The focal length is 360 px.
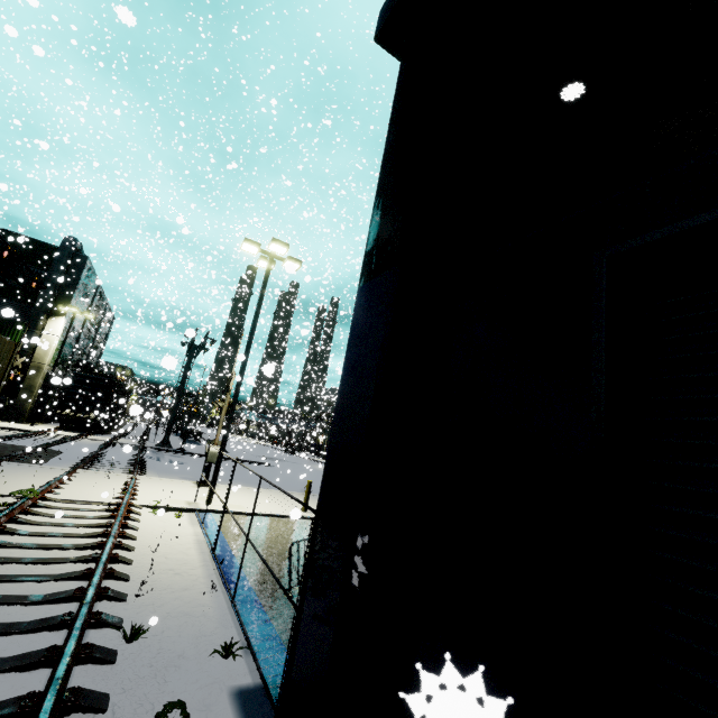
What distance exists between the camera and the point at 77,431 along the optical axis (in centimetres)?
3147

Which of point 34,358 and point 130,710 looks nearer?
point 130,710

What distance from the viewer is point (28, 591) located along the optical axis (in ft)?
17.2

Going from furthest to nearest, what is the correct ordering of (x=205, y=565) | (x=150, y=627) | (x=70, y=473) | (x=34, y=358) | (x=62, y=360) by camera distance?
(x=62, y=360) → (x=34, y=358) → (x=70, y=473) → (x=205, y=565) → (x=150, y=627)

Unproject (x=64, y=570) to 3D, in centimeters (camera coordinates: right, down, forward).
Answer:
(-496, 356, 605)

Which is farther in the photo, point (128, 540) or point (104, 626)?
point (128, 540)

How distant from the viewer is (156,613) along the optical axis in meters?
5.41

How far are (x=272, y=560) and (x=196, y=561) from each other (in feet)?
5.50

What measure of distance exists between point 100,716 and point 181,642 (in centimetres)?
158

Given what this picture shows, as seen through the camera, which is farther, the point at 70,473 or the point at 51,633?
the point at 70,473

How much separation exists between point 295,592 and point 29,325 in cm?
3359

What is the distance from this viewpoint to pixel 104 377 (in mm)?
31297

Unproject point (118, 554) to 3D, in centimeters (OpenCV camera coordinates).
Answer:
(-453, 368, 675)

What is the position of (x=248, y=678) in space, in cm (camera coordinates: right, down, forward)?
(-135, 390, 438)

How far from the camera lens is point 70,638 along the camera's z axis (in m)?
3.92

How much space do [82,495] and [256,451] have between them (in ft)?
140

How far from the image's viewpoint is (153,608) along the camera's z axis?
5516 millimetres

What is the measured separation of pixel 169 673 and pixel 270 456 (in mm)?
45553

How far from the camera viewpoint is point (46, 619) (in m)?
4.52

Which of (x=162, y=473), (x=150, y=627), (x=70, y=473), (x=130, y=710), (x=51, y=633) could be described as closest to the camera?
(x=130, y=710)

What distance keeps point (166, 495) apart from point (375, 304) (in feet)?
40.2

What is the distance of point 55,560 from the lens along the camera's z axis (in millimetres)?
6289

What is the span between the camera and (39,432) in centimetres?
2480
